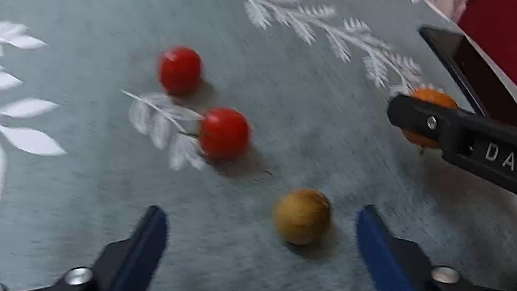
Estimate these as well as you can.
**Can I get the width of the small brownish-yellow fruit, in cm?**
2.6

